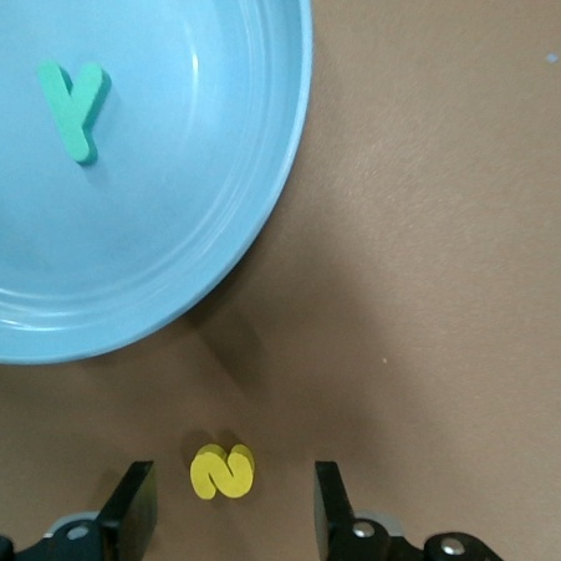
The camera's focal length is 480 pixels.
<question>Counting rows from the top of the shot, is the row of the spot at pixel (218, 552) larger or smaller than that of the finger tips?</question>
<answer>Larger.</answer>
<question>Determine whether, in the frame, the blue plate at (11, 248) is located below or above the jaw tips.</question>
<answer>Above.</answer>
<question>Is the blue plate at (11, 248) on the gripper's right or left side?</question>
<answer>Left.</answer>
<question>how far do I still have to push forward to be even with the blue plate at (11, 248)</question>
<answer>22 millimeters.</answer>
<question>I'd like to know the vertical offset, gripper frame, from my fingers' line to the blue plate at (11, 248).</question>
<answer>82 millimeters up.</answer>
